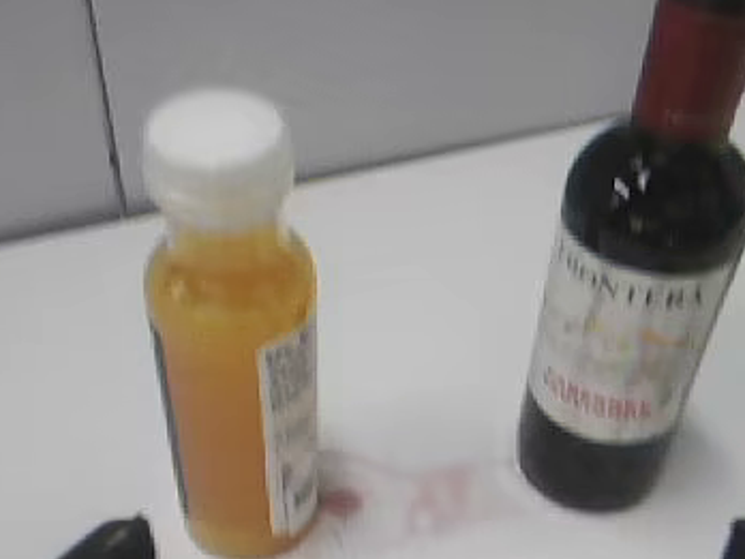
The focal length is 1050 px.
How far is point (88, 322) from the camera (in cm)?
47.1
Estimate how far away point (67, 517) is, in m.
0.394
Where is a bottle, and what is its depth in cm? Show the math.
Pixel: (656, 219)
Edge pixels: (567, 177), (744, 244)
Span in pixels = sqrt((744 - 567)^2 + (244 - 177)^2) = 189 px
Physical span ≈ 5.7 cm
Distance = focal length * physical span / span in pixels = 1050 * 5.7 / 189 = 31.7 cm
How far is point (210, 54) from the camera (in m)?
0.489
